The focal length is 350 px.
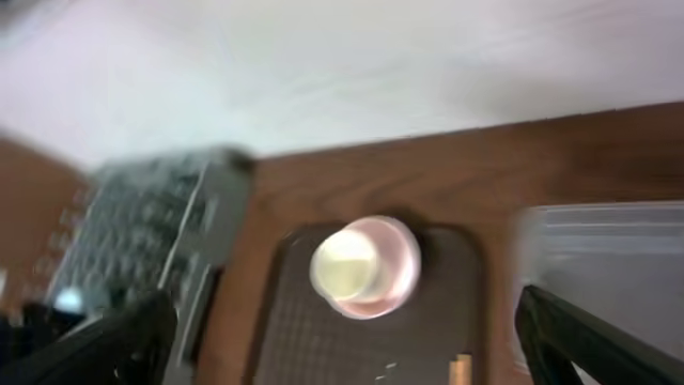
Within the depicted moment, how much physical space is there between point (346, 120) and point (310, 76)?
0.097m

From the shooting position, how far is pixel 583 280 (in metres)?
0.340

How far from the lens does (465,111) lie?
0.447 meters

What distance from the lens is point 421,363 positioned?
14.89 inches

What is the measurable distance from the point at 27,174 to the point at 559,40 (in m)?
1.052

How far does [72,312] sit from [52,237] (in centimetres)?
52.3

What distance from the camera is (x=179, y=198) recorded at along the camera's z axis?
0.595m

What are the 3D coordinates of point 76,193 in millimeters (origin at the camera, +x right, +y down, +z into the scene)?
(-673, 5, 880)

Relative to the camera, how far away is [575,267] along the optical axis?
0.347m

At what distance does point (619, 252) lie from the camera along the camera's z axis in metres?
0.334

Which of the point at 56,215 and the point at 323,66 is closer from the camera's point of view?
the point at 323,66

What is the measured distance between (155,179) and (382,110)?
1.518ft

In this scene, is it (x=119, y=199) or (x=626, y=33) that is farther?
(x=119, y=199)

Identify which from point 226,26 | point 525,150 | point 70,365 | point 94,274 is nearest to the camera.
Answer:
point 70,365

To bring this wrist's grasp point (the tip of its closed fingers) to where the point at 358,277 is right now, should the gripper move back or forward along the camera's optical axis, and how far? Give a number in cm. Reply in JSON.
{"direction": "forward", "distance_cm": 27.3}

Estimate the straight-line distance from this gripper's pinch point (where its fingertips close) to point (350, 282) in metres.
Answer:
0.284

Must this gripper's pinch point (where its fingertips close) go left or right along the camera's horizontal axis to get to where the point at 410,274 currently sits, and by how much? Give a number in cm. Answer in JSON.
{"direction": "right", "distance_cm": 8.0}

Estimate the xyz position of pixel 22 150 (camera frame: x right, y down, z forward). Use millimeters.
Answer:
(-727, -94, 790)

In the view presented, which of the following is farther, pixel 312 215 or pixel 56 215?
pixel 56 215

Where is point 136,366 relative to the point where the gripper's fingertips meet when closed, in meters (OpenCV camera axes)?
(-0.048, 0.007, -0.013)

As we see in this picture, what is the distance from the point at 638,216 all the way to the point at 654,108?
190 mm

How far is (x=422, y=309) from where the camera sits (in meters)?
0.403

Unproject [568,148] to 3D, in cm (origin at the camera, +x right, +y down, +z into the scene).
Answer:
(26.9, -5.0, 40.4)

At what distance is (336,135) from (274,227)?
0.181 metres

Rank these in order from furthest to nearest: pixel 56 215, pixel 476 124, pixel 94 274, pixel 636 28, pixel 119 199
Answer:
pixel 56 215 > pixel 119 199 > pixel 94 274 > pixel 476 124 > pixel 636 28

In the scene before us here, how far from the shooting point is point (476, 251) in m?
0.402

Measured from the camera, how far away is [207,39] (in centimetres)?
40.4
